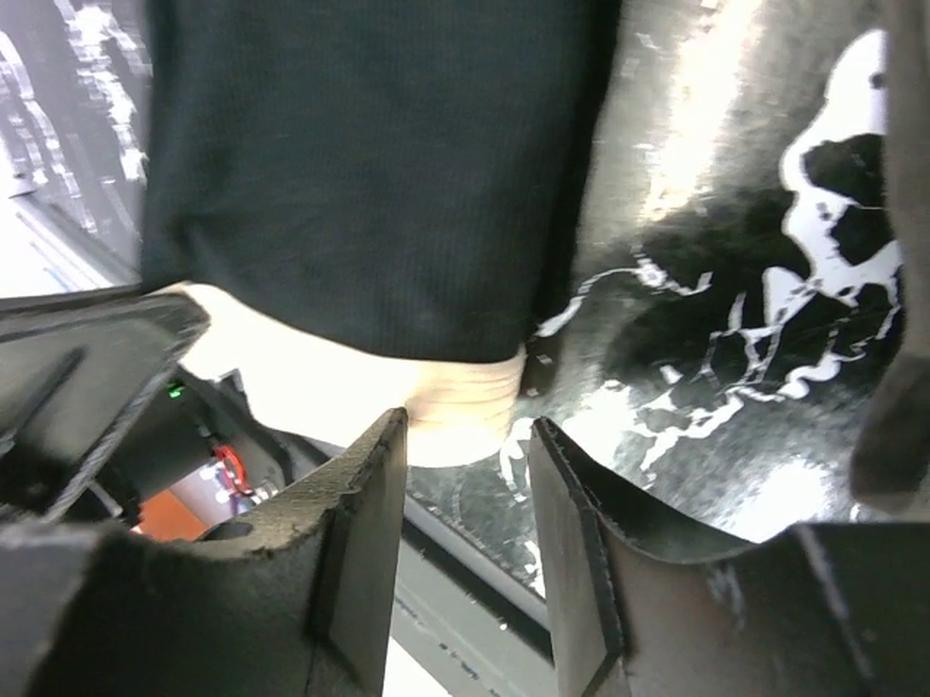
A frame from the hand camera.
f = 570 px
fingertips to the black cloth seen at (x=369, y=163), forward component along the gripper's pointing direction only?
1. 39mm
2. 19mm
1. 39mm
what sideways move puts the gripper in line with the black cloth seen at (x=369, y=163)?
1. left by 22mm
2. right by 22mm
1. left by 22mm
